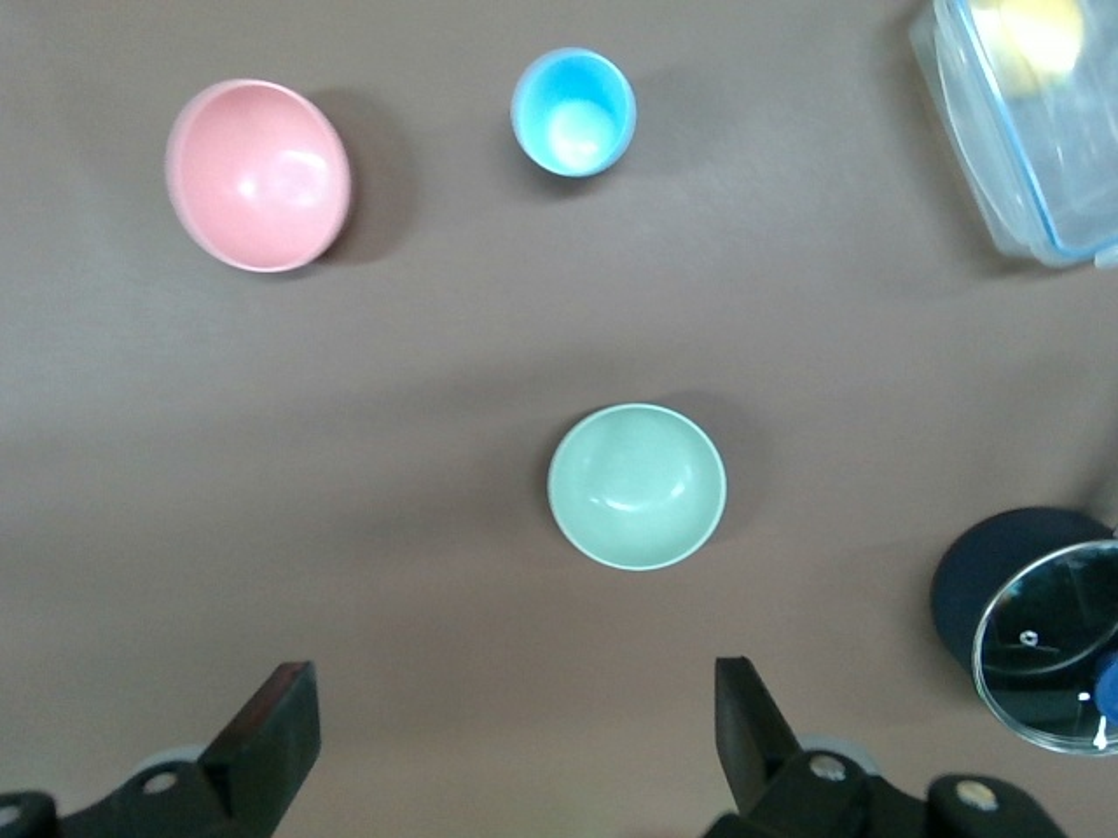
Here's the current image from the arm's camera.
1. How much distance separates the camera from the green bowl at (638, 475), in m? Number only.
0.569
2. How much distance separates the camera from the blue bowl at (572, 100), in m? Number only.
0.498
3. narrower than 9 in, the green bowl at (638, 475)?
Yes.
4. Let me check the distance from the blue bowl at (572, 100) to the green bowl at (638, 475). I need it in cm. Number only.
29.7
